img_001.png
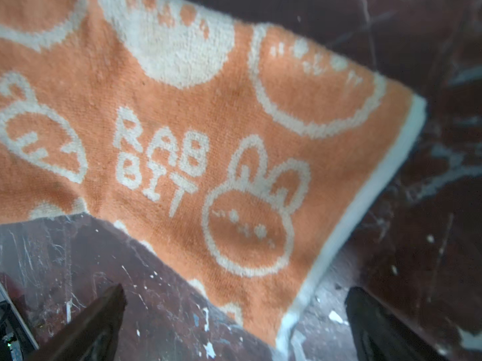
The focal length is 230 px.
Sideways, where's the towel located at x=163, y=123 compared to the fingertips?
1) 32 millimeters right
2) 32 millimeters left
2)
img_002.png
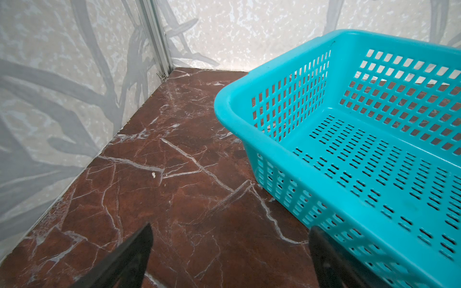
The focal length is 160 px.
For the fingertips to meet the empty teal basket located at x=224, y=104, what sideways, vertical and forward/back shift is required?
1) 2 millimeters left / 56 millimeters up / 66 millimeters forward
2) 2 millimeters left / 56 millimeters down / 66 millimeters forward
1)
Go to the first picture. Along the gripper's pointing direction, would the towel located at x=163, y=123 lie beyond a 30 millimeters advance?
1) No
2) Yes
2)
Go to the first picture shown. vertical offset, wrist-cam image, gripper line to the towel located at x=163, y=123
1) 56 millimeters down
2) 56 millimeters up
2)
